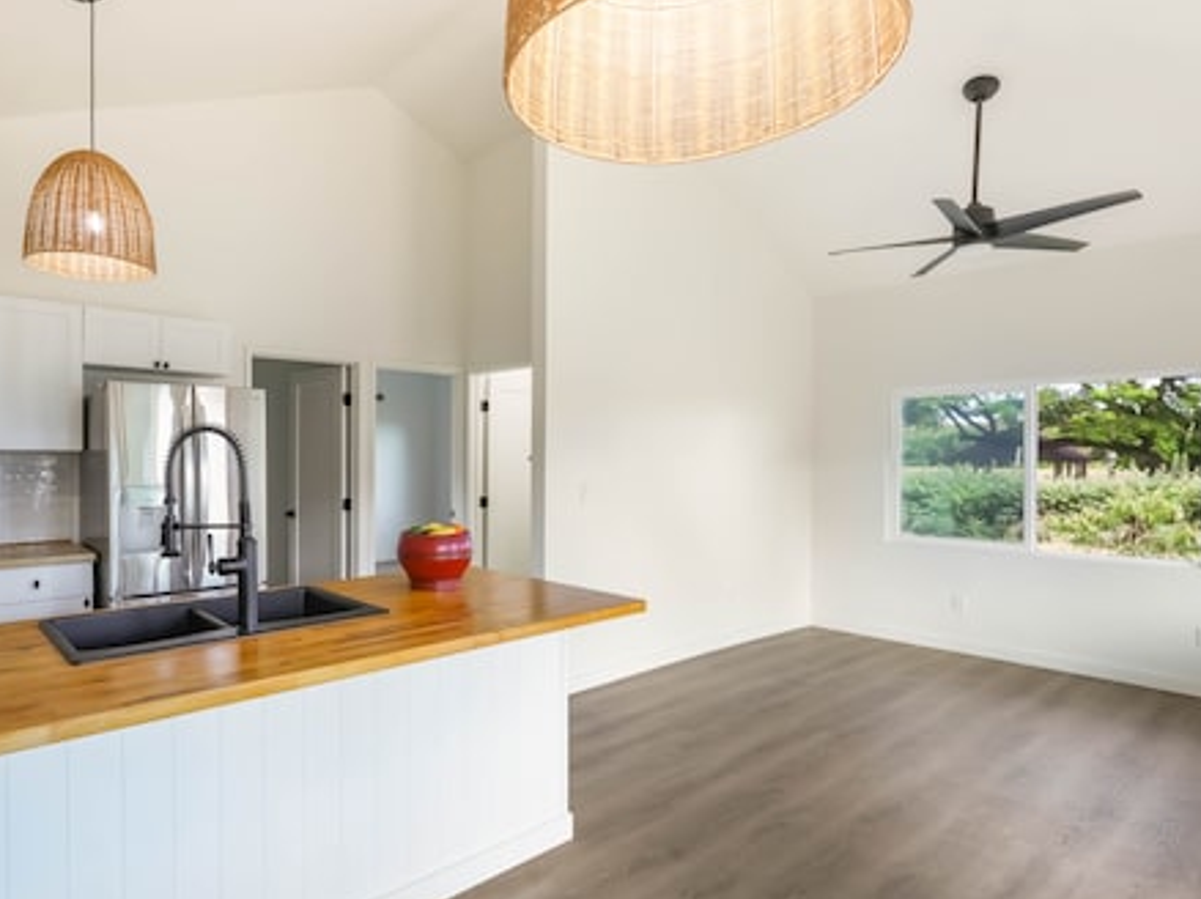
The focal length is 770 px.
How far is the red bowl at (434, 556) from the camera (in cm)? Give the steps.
Edge pixels: (397, 556), (472, 556)
True size ≈ 24.9 cm
Size in the image = 472 − 397 = 75 px
Distance from the camera = focal length × true size ÷ size in the image = 770 × 24.9 ÷ 75 = 255.6 cm
